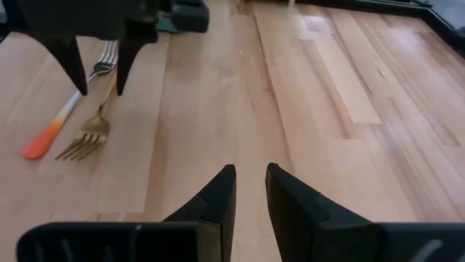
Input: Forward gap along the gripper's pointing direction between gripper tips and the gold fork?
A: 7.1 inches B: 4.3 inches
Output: B: 4.3 inches
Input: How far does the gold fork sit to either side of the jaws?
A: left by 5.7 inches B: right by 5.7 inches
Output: A: left by 5.7 inches
